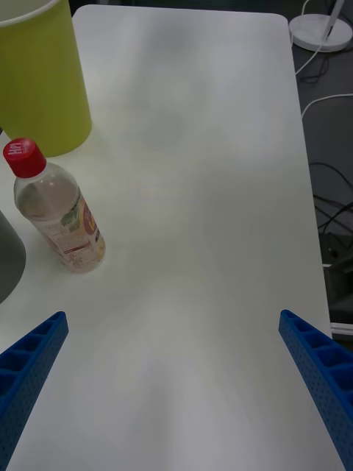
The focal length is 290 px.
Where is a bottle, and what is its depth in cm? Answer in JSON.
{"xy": [57, 208], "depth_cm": 29.8}
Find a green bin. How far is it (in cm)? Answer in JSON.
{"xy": [44, 81], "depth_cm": 42.3}
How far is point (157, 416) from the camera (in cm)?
33.1
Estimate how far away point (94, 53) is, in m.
0.721
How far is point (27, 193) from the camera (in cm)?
28.2
